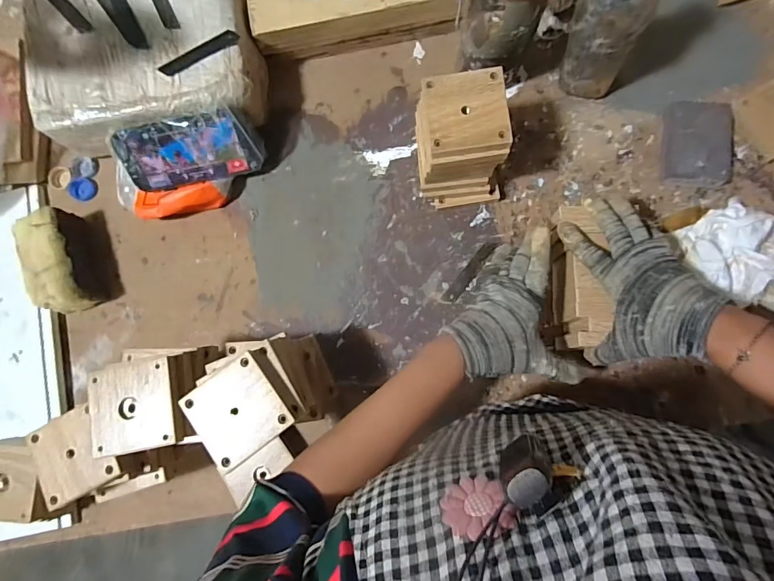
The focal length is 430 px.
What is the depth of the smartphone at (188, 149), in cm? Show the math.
Edge pixels: (120, 163), (259, 136)
Physical size across the line of sight ≈ 17.7 cm
Size in pixels = √((259 − 120)² + (163 − 136)²) = 142 px
Depth = focal length × physical size ÷ size in pixels = 430 × 17.7 ÷ 142 = 53.6 cm
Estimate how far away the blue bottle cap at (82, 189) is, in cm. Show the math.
Edge pixels: (66, 189), (98, 189)
Physical size across the line of sight ≈ 4.4 cm
Size in pixels = 98 − 66 = 32 px
Depth = focal length × physical size ÷ size in pixels = 430 × 4.4 ÷ 32 = 59.1 cm
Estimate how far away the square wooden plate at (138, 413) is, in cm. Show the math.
Edge pixels: (122, 361), (134, 452)
Physical size across the line of sight ≈ 8.7 cm
Size in pixels = √((134 − 122)² + (452 − 361)²) = 92 px
Depth = focal length × physical size ÷ size in pixels = 430 × 8.7 ÷ 92 = 40.7 cm
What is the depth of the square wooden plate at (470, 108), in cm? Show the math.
Edge pixels: (417, 123), (508, 108)
Physical size across the line of sight ≈ 9.4 cm
Size in pixels = √((508 − 417)² + (123 − 108)²) = 92 px
Depth = focal length × physical size ÷ size in pixels = 430 × 9.4 ÷ 92 = 43.9 cm
